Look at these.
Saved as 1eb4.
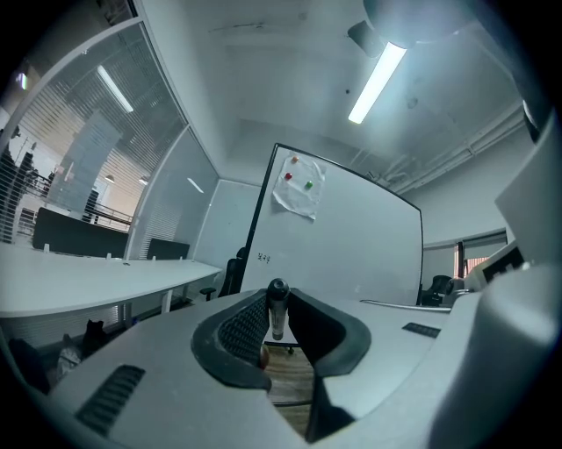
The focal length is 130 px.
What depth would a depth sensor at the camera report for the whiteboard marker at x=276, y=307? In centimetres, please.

approx. 9 cm

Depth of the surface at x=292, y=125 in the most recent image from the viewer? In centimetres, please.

approx. 221 cm

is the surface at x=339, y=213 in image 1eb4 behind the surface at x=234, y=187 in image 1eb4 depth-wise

no

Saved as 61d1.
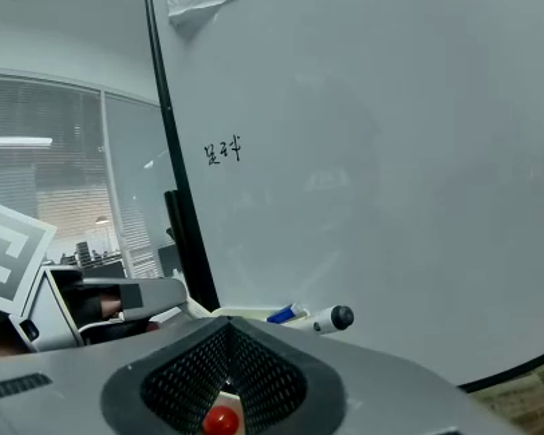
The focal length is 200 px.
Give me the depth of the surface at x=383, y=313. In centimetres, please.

approx. 18 cm

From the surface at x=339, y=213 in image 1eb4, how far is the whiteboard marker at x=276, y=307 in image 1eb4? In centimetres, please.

approx. 56 cm

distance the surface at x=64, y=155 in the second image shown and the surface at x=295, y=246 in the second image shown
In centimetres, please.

approx. 149 cm

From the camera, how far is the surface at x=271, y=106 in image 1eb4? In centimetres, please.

approx. 188 cm

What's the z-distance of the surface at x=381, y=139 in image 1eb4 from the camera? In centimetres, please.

approx. 178 cm

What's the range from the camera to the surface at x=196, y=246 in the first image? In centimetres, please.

approx. 202 cm

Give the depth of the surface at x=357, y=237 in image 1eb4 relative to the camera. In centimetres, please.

approx. 57 cm

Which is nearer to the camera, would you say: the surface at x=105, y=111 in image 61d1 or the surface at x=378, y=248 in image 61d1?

the surface at x=378, y=248 in image 61d1

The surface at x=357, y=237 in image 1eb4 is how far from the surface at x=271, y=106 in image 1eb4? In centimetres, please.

approx. 258 cm

